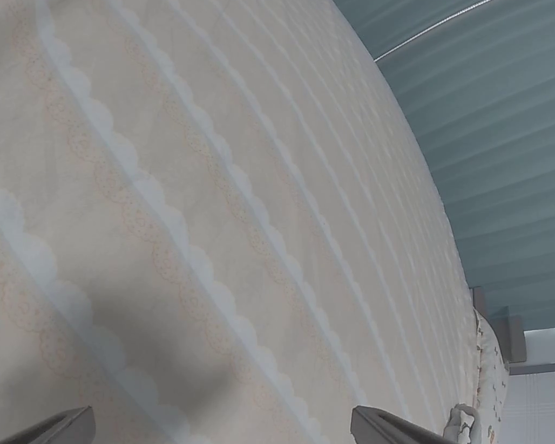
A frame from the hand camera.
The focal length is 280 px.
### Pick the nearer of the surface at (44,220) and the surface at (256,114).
the surface at (44,220)

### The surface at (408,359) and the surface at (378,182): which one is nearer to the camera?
the surface at (408,359)

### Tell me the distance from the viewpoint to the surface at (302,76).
approx. 394 mm

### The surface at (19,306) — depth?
approx. 88 mm

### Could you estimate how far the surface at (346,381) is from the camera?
approx. 254 mm

